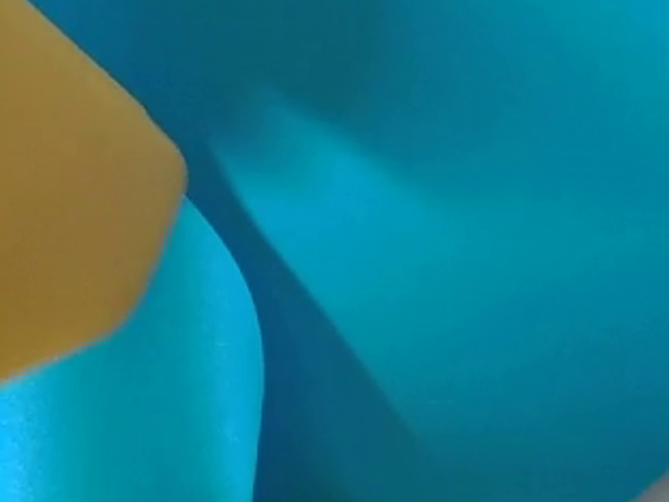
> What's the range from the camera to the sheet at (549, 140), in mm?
Approximately 82 millimetres
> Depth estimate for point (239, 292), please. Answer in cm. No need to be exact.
Approximately 9 centimetres
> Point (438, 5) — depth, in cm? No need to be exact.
Approximately 9 centimetres
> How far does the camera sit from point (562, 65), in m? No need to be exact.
Approximately 0.08 metres
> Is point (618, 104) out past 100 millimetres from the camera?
Nope
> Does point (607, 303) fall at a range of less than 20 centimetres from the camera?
Yep
